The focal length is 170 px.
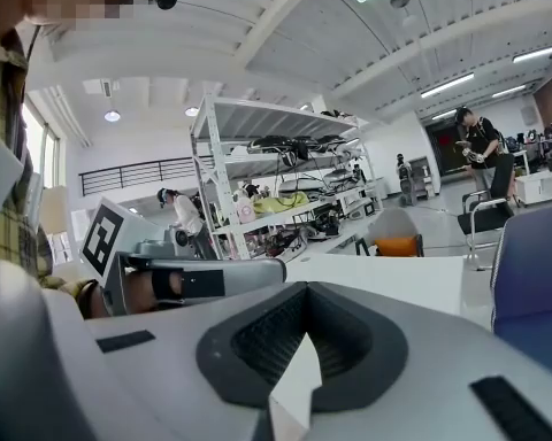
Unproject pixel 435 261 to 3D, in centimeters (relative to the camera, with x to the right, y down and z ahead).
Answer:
(53.2, 16.1, 44.2)

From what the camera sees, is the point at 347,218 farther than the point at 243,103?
Yes

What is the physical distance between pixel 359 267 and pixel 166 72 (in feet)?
7.446

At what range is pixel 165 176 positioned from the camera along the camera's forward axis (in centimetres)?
603.6

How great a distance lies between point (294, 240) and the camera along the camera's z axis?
1.417 meters

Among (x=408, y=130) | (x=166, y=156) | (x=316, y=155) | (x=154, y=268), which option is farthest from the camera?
(x=166, y=156)

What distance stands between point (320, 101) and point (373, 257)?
2710 mm

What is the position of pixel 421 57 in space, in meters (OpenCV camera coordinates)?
(2.368, -2.736, 1.495)

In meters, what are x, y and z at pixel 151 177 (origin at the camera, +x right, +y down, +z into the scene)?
(-4.668, -1.440, 5.783)

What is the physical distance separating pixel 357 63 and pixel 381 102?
6.696 feet

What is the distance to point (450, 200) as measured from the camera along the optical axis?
285.2cm

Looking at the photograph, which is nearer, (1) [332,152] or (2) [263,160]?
(2) [263,160]

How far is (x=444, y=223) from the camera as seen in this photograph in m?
2.098

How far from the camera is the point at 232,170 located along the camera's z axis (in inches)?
51.08

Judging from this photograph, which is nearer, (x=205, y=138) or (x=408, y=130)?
(x=205, y=138)

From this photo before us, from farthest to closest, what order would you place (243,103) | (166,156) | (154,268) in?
(166,156) → (243,103) → (154,268)

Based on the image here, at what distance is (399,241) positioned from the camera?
111.5cm

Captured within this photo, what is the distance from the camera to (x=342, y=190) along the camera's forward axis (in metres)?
1.792

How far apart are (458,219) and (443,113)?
15.792 ft

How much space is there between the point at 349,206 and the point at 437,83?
4.037 metres

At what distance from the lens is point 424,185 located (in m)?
3.725

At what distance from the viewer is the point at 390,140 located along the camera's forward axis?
13.290 feet

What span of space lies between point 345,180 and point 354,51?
1948mm
